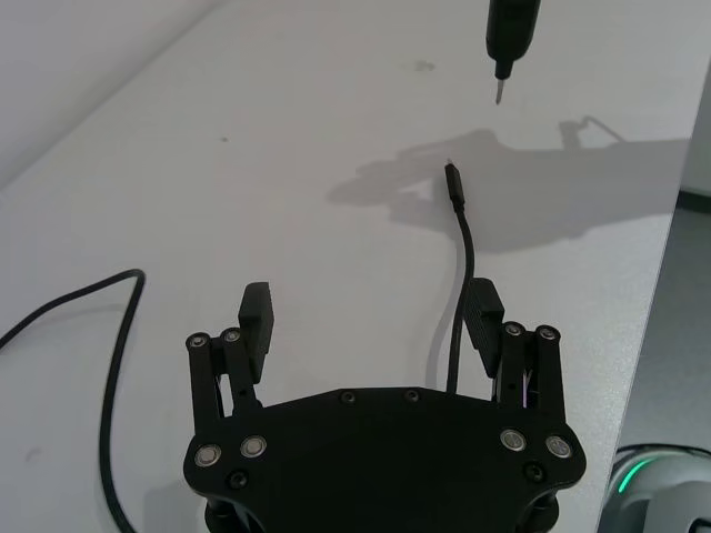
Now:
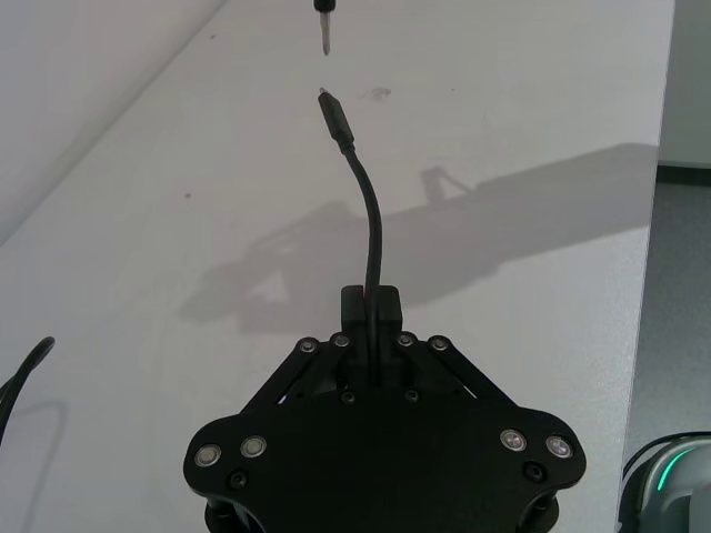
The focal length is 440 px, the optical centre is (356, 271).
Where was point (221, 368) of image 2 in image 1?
hidden
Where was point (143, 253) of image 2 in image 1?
[175, 188]
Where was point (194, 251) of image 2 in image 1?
[228, 192]
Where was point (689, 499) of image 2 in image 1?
[647, 502]
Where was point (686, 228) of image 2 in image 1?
[681, 251]
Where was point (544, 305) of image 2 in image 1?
[565, 280]
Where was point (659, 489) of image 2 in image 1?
[620, 491]
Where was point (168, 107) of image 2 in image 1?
[207, 51]
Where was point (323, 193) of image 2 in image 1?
[360, 153]
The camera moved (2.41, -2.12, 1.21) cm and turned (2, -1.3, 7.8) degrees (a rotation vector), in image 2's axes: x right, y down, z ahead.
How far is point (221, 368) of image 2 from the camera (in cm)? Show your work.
Same point in image 1: hidden, so can't triangulate
Depth by eye ≈ 26.7 cm
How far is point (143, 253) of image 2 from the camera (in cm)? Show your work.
Same point in image 1: (175, 188)
Lens distortion: small
Without the rotation = (175, 188) rotated by (-2, 1.3, -7.8) degrees = (179, 229)
Shift in x = 179 - 143 = 36 px
Pixels from centre = 179 - 356 = -177 px
Depth = (focal length * move right - pixels from centre * move ahead) / shift = (440 * 2.41 - (-177) * 1.21) / 36 = (1060.4 - (-214.17)) / 36 = 1274.57 / 36 = 35.4 cm
